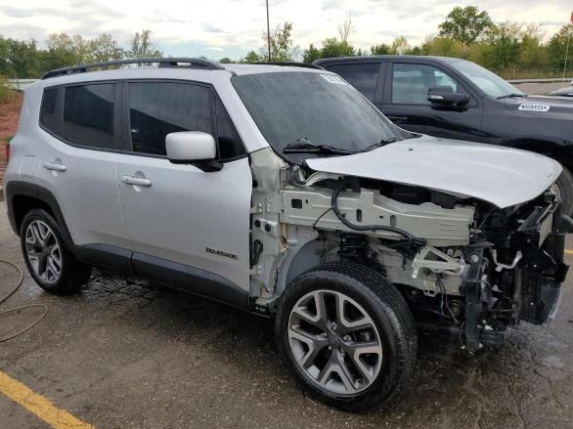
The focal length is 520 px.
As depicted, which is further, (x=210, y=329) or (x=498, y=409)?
(x=210, y=329)

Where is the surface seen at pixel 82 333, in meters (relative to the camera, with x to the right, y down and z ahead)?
(-1.47, 0.86, 3.78)

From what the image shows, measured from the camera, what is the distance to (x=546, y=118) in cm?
579

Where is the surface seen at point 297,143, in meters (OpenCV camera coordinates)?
(0.07, -0.42, 3.05)

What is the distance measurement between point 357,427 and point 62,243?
286 cm

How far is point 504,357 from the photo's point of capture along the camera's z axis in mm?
3207

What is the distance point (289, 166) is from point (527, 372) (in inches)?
72.9

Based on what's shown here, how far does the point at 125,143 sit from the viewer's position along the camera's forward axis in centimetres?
361

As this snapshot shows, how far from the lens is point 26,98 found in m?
4.40

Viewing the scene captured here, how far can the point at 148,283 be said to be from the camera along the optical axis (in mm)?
4716

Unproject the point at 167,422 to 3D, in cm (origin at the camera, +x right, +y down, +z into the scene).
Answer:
(-63, 110, 275)

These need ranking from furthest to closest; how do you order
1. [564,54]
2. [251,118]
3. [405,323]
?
1. [564,54]
2. [251,118]
3. [405,323]

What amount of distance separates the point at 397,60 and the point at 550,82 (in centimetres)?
2750

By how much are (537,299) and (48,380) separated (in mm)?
2832

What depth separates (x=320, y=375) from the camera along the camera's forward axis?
9.25 feet

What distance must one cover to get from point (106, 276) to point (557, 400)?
388 centimetres

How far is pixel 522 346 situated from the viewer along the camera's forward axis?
332 centimetres

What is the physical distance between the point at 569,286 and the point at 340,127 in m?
2.42

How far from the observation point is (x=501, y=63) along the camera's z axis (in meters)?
42.7

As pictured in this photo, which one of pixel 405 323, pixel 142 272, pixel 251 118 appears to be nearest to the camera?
pixel 405 323

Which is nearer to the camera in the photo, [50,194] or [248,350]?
[248,350]

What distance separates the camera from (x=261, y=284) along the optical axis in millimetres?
3092

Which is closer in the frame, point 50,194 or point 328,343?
point 328,343
